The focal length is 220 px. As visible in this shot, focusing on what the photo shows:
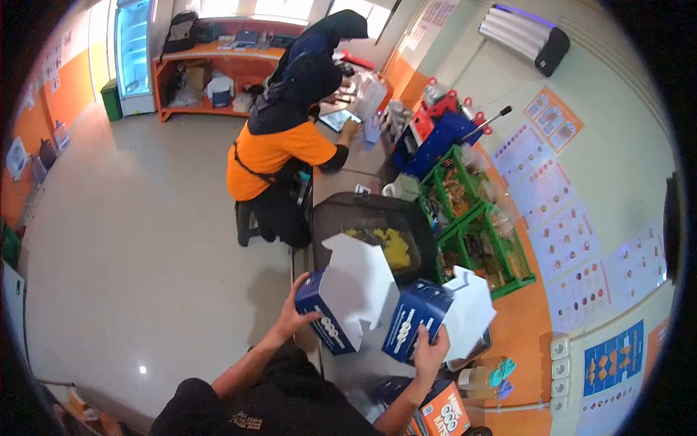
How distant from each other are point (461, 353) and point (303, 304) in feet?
1.375

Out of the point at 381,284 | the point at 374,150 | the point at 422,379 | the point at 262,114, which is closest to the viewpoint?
the point at 422,379

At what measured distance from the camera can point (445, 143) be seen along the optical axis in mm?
854

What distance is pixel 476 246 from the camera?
2.392ft

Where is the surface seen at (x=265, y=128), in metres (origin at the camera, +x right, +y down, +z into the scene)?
(-0.303, -0.401, 0.802)

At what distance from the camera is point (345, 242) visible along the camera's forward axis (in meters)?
0.482

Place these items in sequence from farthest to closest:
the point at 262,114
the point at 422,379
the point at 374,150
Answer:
1. the point at 374,150
2. the point at 262,114
3. the point at 422,379

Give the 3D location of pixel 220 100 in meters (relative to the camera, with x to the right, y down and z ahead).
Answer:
(-1.219, -1.297, 1.747)

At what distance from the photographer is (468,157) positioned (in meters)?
0.760

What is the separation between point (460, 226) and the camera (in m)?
0.725

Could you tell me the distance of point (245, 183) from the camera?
3.170 ft

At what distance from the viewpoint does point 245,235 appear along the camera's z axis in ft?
4.537

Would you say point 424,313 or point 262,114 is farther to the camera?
point 262,114

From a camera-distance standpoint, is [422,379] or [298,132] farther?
[298,132]

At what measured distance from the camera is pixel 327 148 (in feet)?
2.814

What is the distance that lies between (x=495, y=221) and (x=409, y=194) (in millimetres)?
389

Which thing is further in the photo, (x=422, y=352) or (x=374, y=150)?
(x=374, y=150)

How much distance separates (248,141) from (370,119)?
69.1 cm

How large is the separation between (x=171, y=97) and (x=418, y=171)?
8.126 ft

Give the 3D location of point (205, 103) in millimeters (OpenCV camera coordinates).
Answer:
(-1440, -1329, 1785)

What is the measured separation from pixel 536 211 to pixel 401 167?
26.49 inches

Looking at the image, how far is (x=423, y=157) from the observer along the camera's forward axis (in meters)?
0.915

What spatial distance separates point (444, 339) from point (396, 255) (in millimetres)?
417
